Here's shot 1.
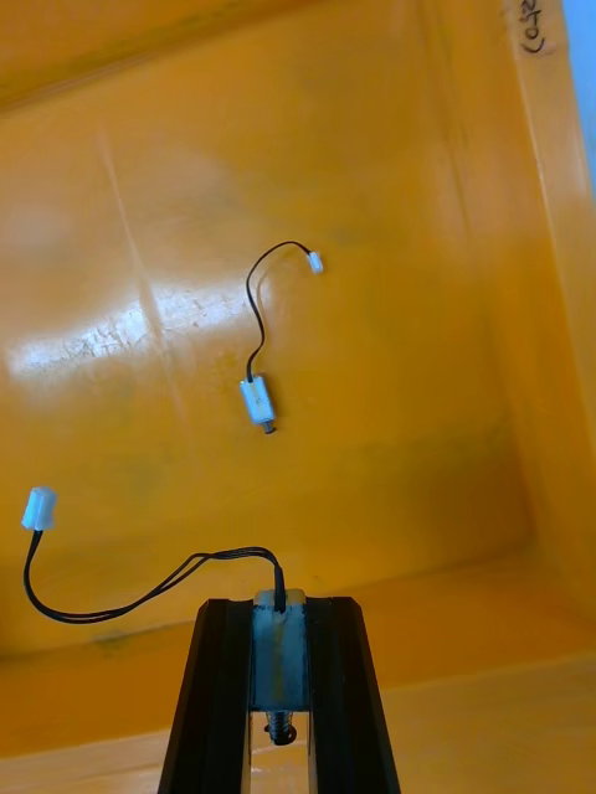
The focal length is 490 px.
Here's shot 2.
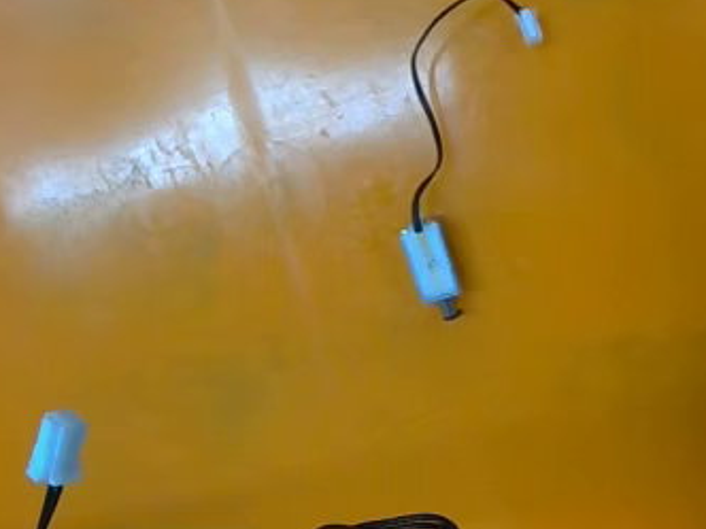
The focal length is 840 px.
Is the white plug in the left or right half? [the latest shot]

left

